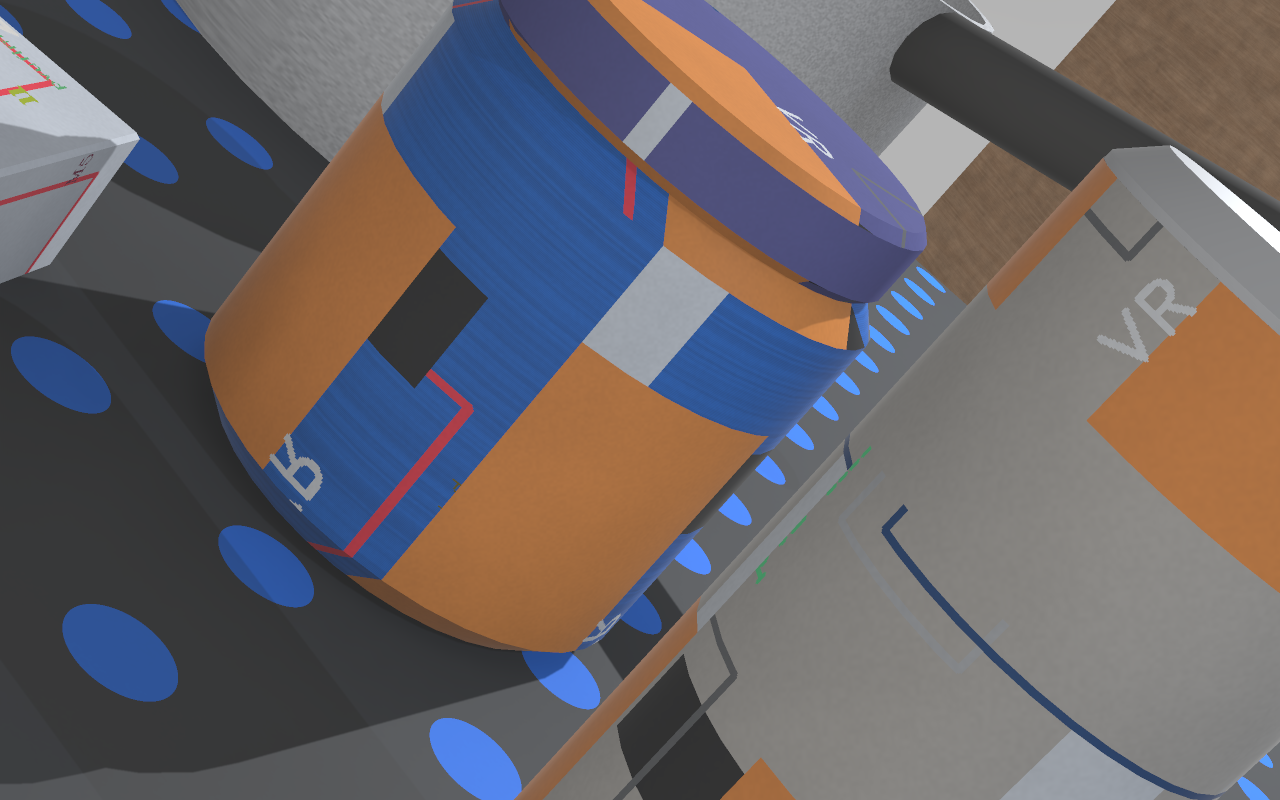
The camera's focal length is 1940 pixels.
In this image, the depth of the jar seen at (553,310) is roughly 283mm.
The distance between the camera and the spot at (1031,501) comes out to 179mm.
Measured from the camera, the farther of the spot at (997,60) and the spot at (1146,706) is the spot at (997,60).
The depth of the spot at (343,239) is 298mm.
